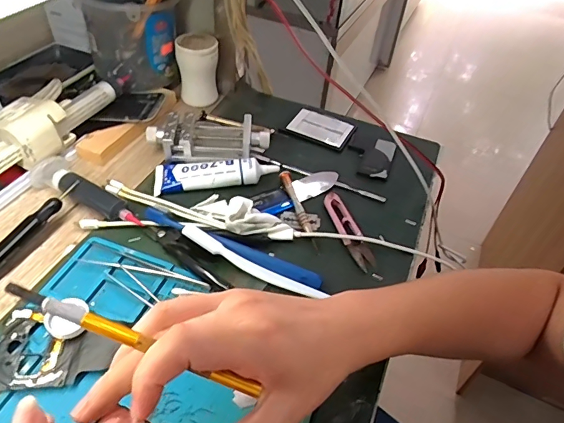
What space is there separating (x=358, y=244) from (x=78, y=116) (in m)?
0.344

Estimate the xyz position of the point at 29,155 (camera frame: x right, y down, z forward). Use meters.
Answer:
(-0.258, -0.057, 0.449)

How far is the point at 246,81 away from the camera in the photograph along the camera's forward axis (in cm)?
63.8

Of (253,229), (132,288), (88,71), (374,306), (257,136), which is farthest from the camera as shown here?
(88,71)

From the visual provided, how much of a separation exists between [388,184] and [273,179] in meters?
0.137

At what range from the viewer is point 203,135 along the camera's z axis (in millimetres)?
518

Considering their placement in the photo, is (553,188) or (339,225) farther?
(553,188)

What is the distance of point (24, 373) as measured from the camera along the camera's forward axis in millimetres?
326

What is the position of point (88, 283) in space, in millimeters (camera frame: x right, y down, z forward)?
(-171, 64, 389)

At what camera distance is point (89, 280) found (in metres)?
0.391

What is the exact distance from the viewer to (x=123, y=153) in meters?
0.522

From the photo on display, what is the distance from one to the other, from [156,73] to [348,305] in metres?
0.438

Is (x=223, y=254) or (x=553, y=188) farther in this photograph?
(x=553, y=188)

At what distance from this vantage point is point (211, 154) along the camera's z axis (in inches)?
19.84

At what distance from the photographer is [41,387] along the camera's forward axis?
1.050 ft

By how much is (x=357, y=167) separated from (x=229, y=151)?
0.513 feet

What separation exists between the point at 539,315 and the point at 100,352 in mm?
346

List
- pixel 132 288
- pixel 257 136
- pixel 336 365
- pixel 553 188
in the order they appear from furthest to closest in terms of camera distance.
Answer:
pixel 553 188 > pixel 257 136 > pixel 132 288 > pixel 336 365

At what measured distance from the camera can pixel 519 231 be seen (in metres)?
1.075

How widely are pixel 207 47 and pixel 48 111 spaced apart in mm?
206

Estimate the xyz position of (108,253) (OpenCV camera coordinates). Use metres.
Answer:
(-0.160, 0.039, 0.406)

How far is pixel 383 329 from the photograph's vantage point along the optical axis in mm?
288
